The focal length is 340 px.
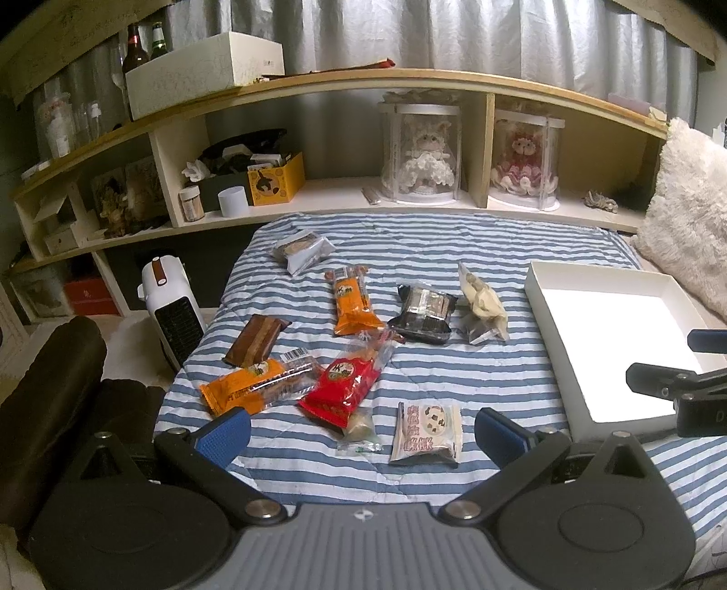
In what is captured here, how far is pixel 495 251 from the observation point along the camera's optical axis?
53.8 cm

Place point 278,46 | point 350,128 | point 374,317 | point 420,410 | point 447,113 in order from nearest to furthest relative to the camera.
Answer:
point 420,410
point 374,317
point 447,113
point 278,46
point 350,128

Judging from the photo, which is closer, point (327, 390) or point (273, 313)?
point (327, 390)

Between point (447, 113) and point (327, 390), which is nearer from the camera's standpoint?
point (327, 390)

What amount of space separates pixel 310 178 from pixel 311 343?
0.673 m

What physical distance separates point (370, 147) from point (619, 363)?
31.10 inches

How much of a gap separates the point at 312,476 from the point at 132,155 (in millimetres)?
1052

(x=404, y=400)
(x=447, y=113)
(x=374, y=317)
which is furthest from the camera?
(x=447, y=113)

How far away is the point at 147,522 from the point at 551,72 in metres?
1.114

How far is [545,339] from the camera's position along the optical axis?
0.397 meters

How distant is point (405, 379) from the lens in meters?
0.362

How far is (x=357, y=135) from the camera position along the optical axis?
81.1 centimetres

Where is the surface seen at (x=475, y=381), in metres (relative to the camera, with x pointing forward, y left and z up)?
(0.363, -0.127, -0.056)

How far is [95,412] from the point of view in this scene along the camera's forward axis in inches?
17.75

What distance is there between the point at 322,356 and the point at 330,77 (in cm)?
49.0

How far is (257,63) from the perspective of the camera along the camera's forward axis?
515 millimetres

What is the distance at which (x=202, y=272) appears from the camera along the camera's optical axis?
79.8cm

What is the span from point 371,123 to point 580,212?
582mm

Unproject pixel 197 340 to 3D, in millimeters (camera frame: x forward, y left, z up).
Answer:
(622, 328, -19)

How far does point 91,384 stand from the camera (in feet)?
1.409

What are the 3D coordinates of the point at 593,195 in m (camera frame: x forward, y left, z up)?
(0.657, -0.581, 0.342)

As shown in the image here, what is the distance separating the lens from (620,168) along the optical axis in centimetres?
72.9
